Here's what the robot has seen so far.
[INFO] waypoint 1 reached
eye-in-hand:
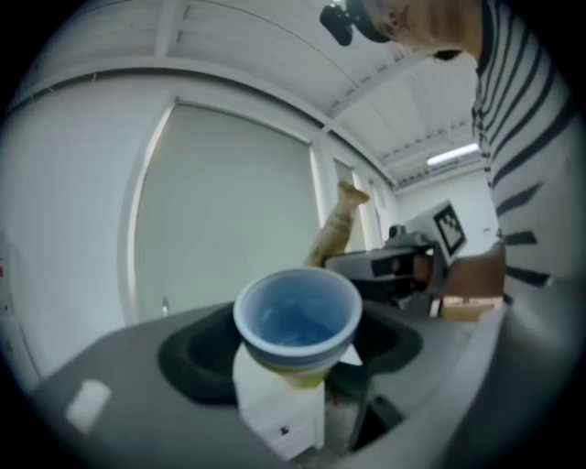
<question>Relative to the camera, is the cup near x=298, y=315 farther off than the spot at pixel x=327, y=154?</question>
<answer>no</answer>
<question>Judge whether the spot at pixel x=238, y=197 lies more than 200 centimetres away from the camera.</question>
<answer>no</answer>
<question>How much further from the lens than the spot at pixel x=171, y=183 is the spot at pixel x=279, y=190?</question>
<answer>51.4 centimetres</answer>
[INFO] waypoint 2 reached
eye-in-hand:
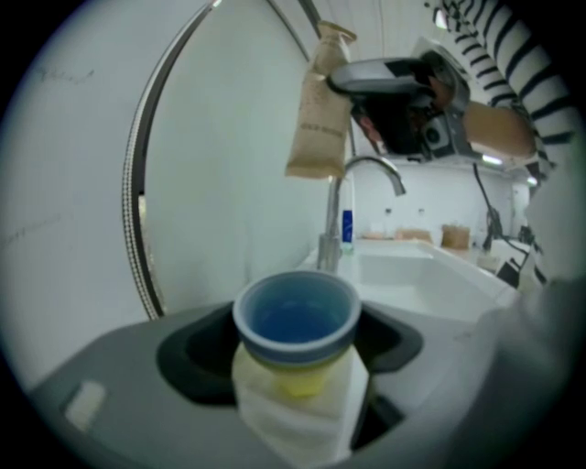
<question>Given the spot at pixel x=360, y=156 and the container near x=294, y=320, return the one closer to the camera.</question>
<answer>the container near x=294, y=320</answer>
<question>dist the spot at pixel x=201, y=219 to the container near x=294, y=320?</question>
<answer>24.4 centimetres</answer>
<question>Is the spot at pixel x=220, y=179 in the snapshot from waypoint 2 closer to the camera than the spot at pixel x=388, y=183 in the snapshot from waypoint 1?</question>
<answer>yes</answer>
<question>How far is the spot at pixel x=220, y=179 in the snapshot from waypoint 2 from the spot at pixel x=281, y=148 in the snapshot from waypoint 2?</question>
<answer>36.3 centimetres</answer>
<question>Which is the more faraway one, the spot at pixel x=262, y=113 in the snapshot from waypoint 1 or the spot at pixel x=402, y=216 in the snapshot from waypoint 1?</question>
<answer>the spot at pixel x=402, y=216 in the snapshot from waypoint 1</answer>
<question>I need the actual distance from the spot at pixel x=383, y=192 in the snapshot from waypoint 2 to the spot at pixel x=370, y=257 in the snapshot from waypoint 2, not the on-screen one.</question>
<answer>429.5 centimetres</answer>
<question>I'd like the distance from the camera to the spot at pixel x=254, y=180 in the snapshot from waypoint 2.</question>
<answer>38.0 centimetres</answer>
